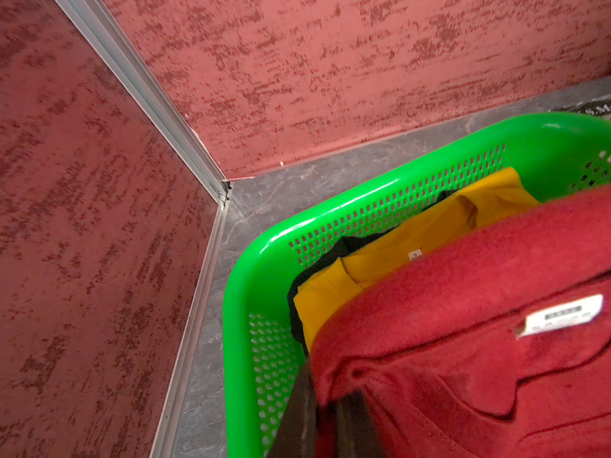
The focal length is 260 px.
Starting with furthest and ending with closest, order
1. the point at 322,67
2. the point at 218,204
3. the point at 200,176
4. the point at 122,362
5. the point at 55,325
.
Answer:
the point at 218,204 → the point at 200,176 → the point at 322,67 → the point at 122,362 → the point at 55,325

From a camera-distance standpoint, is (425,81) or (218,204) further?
(218,204)

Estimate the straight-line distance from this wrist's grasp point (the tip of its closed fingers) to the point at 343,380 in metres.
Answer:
0.025

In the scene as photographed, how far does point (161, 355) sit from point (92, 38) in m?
0.401

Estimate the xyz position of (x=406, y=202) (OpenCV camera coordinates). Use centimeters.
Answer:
(11.0, -2.7, 27.1)

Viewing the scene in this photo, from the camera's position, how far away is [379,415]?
0.090 m

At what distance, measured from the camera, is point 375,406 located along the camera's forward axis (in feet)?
0.296

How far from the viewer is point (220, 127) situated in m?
0.483

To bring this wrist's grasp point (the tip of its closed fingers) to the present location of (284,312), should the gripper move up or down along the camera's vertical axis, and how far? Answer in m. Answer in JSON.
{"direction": "down", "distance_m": 0.035}

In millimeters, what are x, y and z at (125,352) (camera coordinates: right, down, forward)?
(-210, 136, 322)

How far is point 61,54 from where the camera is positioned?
31.9 cm

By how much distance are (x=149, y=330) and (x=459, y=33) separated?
581 millimetres

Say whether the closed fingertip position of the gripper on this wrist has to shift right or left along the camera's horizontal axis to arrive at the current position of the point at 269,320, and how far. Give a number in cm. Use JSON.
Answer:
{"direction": "left", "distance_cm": 4.3}

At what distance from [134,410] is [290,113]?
44.9cm

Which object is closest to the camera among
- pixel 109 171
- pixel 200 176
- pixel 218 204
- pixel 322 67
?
pixel 109 171

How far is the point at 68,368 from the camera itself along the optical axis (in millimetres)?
266

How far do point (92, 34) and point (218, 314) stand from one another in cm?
37.6

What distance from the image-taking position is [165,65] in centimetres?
40.8

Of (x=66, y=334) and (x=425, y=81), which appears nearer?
(x=66, y=334)

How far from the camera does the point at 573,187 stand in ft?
0.781

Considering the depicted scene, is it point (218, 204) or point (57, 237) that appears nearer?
point (57, 237)

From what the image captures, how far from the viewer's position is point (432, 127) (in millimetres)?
423

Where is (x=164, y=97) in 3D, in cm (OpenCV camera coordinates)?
(-22.4, -19.7, 42.9)

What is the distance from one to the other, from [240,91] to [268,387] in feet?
1.337

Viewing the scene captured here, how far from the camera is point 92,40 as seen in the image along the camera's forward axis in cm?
35.6

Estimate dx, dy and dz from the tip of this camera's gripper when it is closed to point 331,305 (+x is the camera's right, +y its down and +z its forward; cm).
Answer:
(1.9, 2.2, 16.1)

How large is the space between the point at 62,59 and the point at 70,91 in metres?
0.035
